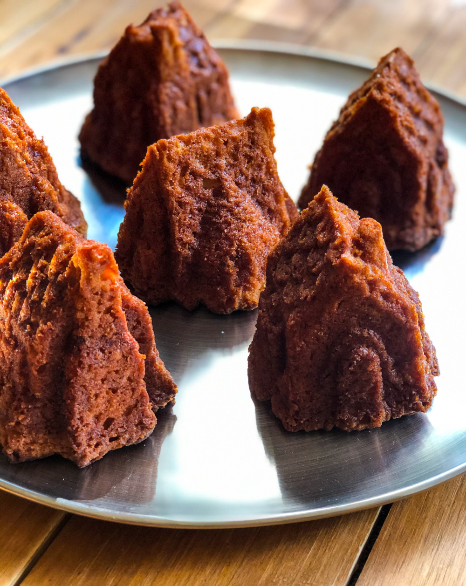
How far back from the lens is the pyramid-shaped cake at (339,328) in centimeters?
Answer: 27.5 cm
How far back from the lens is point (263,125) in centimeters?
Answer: 32.0 cm
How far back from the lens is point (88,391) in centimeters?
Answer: 26.8 cm
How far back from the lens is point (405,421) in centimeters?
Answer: 28.7 cm
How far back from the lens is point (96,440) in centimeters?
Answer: 27.3 cm
